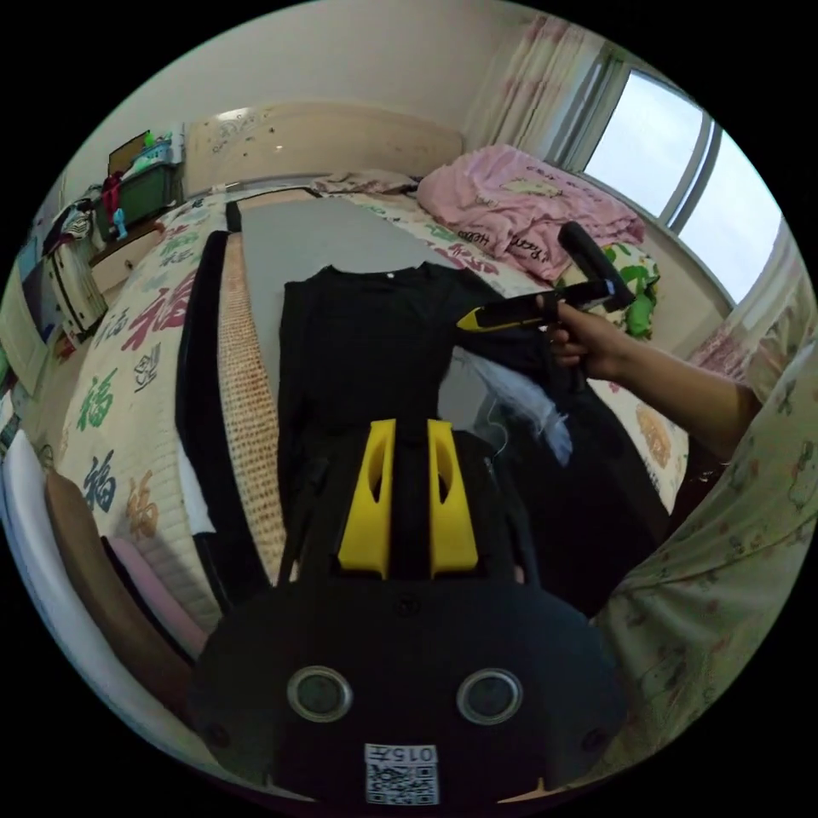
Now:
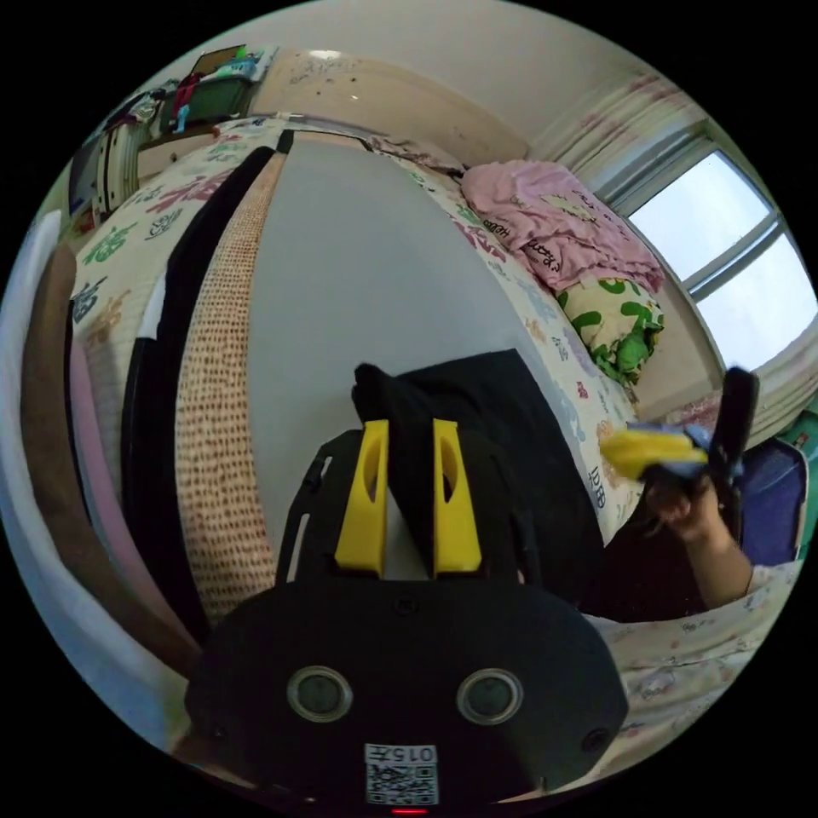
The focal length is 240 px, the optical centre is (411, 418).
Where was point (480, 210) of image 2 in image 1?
[450, 222]
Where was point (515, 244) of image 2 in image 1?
[499, 249]
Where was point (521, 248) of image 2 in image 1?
[506, 250]
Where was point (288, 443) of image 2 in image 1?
hidden
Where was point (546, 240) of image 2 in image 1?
[526, 233]
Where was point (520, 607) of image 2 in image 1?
on the gripper
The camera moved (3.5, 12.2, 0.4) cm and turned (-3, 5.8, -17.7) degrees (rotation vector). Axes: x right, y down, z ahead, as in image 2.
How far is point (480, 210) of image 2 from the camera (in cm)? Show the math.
Same point in image 1: (450, 222)
Lens distortion: too large to triangulate
Depth by eye ≈ 84.9 cm
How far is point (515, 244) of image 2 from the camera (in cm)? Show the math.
Same point in image 1: (499, 249)
Lens distortion: too large to triangulate
Depth by eye ≈ 74.7 cm
